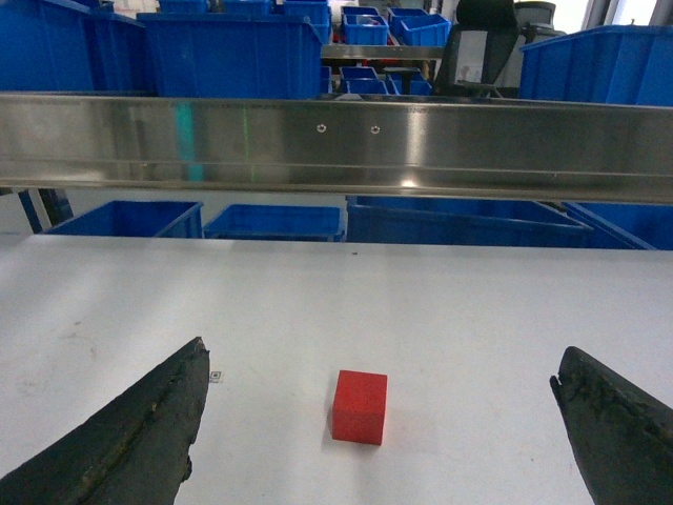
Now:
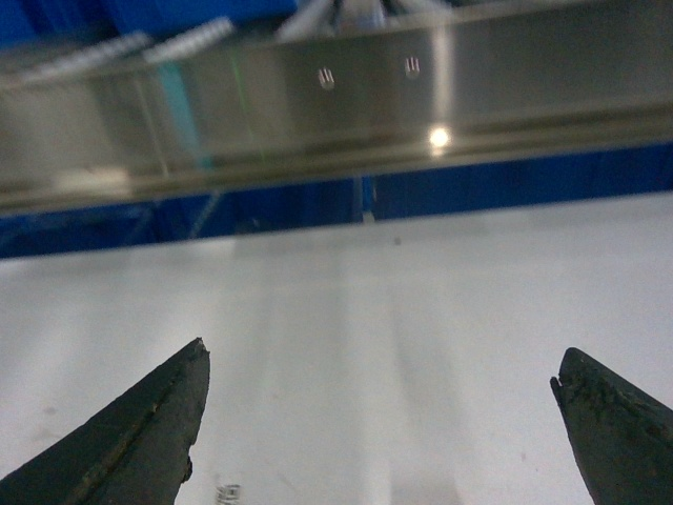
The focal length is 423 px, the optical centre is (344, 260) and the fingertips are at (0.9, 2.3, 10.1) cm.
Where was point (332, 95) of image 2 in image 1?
[324, 140]
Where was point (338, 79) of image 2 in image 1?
[329, 131]
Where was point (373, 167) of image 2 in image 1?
[348, 193]
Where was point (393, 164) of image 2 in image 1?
[366, 193]
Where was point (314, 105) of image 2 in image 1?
[305, 145]
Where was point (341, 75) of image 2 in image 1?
[331, 128]
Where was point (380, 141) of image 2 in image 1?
[359, 176]
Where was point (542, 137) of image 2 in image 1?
[492, 190]
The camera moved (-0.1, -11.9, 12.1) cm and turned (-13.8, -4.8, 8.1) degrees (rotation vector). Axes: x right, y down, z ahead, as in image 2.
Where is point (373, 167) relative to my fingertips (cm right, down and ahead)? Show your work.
In image 1: (348, 193)
Lens distortion: small
With the camera's turn undone = (348, 193) rotated by (13.8, 4.8, -8.1) degrees = (367, 80)
Parallax in y = 80 - 167 = -87 px
Pixels from centre = 80 - 260 = -180 px
Depth = (focal length * move down - pixels from centre * move ahead) / parallax = (423 * (-11.9) - (-180) * 12.1) / (-87) = (-5033.7 - (-2178)) / (-87) = -2855.7 / (-87) = 32.8 cm
Right of the camera = (x - centre x) * depth / focal length = (373 - 344) * 32.8 / 423 = 2.2 cm
Down from the camera = (y - centre y) * depth / focal length = (167 - 260) * 32.8 / 423 = -7.2 cm
From the fingertips = (right, down, depth) - fingertips = (2.2, -7.2, 32.8) - (0.9, 2.3, 10.1) = (1.3, -9.5, 22.7) cm
Between the fingers? no
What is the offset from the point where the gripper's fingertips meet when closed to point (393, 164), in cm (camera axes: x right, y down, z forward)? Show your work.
In image 1: (366, 193)
Lens distortion: small
With the camera's turn undone = (366, 193) rotated by (13.8, 4.8, -8.1) degrees = (387, 76)
Parallax in y = 76 - 164 = -88 px
Pixels from centre = 76 - 260 = -184 px
Depth = (focal length * move down - pixels from centre * move ahead) / parallax = (423 * (-11.9) - (-184) * 12.1) / (-88) = (-5033.7 - (-2226.4)) / (-88) = -2807.3 / (-88) = 31.9 cm
Right of the camera = (x - centre x) * depth / focal length = (393 - 344) * 31.9 / 423 = 3.7 cm
Down from the camera = (y - centre y) * depth / focal length = (164 - 260) * 31.9 / 423 = -7.2 cm
From the fingertips = (right, down, depth) - fingertips = (3.7, -7.2, 31.9) - (0.9, 2.3, 10.1) = (2.8, -9.5, 21.8) cm
Between the fingers? no
